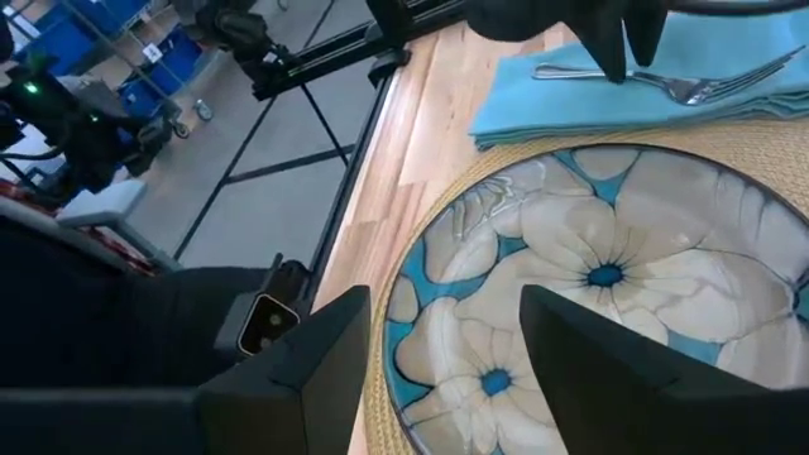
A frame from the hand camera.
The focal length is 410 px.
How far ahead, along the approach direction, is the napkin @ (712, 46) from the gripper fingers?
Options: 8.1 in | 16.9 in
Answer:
8.1 in
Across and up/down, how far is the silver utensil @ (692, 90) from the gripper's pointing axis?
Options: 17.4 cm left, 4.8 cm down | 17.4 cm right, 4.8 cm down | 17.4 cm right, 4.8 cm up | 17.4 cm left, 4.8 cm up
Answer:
17.4 cm right, 4.8 cm up
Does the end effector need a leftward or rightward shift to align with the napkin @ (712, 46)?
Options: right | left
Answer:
right
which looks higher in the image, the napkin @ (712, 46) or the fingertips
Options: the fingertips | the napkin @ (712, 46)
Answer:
the napkin @ (712, 46)
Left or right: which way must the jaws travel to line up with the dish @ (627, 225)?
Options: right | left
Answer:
right
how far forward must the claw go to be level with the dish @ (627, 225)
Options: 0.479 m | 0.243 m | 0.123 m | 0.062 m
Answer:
0.123 m
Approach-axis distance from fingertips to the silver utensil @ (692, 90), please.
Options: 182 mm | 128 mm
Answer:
182 mm
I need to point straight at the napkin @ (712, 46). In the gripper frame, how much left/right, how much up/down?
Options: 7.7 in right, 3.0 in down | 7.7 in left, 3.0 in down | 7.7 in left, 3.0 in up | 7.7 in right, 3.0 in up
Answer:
7.7 in right, 3.0 in up
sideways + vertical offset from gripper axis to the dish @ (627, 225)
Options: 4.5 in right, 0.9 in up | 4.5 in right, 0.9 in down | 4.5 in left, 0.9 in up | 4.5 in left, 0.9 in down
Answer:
4.5 in right, 0.9 in down
